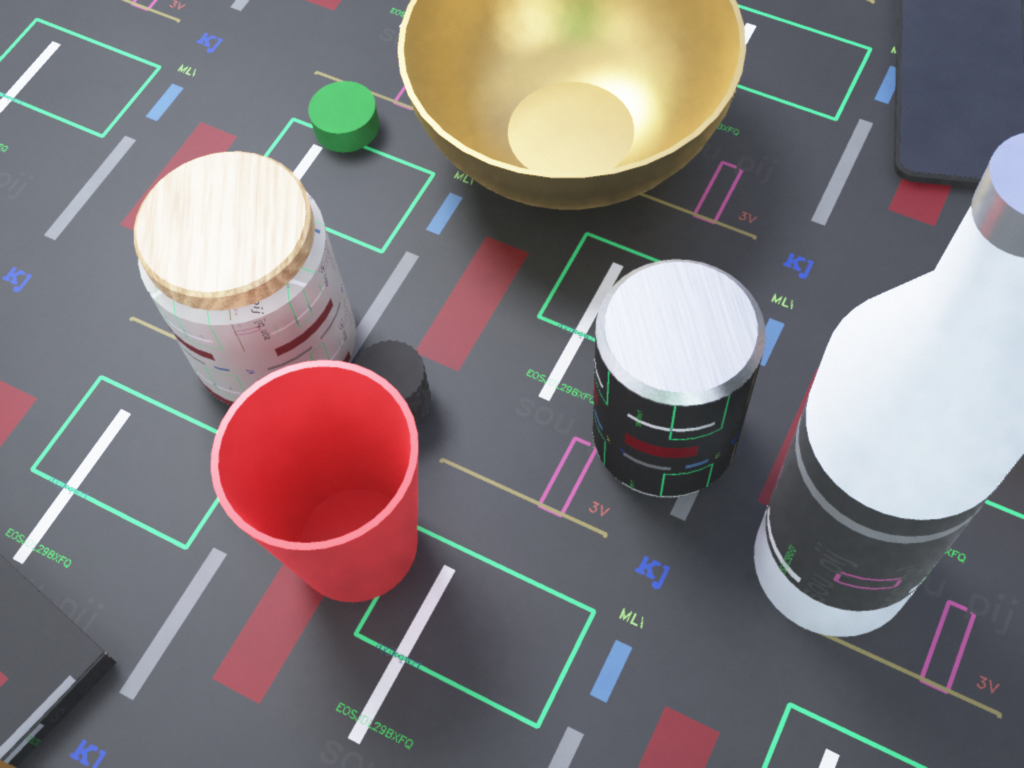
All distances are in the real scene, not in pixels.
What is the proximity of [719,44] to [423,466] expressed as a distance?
0.288 metres

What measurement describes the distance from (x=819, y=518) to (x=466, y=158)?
0.265 metres

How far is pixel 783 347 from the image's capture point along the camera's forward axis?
2.100 feet

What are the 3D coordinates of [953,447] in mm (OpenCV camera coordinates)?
(144, 21, 393)

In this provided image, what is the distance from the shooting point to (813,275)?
66.0 centimetres

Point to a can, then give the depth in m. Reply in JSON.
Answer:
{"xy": [674, 375], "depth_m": 0.511}

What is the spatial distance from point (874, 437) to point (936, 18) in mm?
430

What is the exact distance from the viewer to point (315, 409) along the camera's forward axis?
548mm

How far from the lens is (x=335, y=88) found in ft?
2.350

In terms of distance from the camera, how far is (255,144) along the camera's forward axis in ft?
2.368

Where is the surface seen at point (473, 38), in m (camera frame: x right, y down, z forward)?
(-0.023, -0.205, 0.711)

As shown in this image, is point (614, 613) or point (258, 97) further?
point (258, 97)

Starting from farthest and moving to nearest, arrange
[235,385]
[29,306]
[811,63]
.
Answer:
[811,63] > [29,306] > [235,385]

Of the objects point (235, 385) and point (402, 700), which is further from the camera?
point (235, 385)

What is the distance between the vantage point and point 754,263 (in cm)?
66.6

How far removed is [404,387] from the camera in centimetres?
60.3

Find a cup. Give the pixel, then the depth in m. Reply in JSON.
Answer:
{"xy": [324, 476], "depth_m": 0.592}

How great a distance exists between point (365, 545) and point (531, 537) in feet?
0.395

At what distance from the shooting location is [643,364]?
514mm
